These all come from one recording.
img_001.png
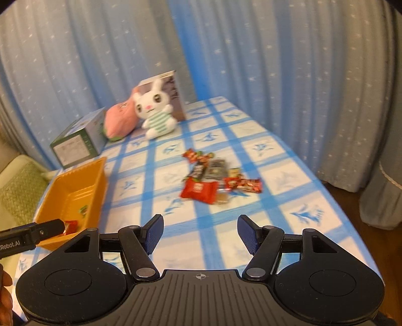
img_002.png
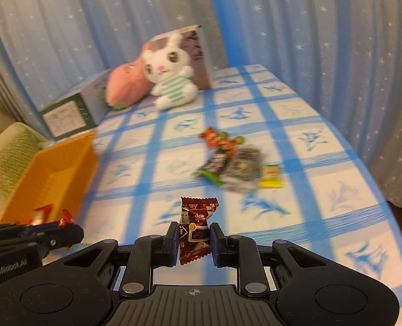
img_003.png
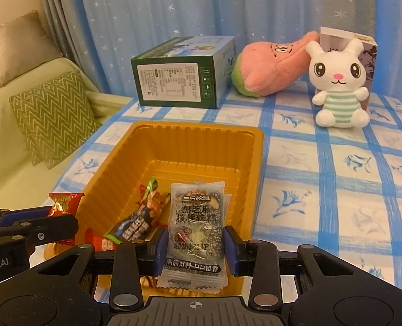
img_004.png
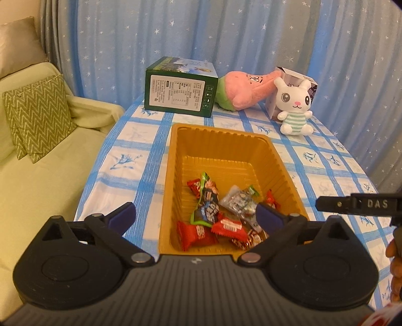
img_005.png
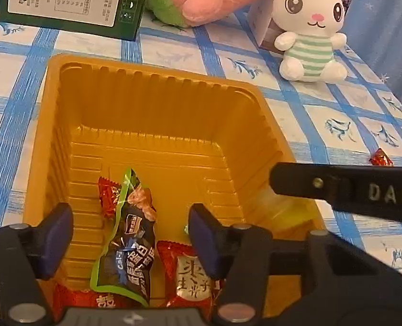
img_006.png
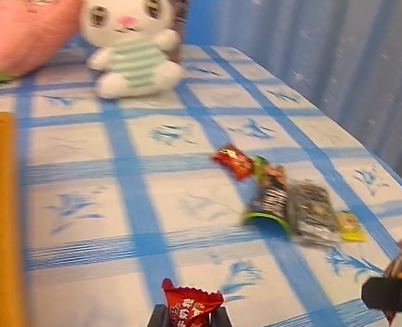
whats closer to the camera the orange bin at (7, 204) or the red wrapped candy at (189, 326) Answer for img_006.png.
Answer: the red wrapped candy
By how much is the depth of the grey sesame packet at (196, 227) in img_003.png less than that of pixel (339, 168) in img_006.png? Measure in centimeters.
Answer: 32.5cm
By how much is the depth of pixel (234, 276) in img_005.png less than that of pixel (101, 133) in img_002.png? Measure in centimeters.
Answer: 45.7cm
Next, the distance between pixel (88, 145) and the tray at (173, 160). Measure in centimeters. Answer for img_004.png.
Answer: 79.5cm
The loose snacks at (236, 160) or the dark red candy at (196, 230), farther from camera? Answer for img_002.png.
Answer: the loose snacks
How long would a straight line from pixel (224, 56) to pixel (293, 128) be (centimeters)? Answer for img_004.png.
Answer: 46.4cm
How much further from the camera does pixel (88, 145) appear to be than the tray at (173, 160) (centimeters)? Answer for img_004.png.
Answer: 58.7cm
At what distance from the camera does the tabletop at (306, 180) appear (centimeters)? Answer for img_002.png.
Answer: 26.7cm
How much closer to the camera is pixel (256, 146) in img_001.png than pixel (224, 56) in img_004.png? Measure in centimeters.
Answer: 28.6cm
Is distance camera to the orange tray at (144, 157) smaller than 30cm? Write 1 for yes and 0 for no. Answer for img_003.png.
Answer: 0
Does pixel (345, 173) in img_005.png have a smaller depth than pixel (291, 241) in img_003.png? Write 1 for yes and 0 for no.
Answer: 1
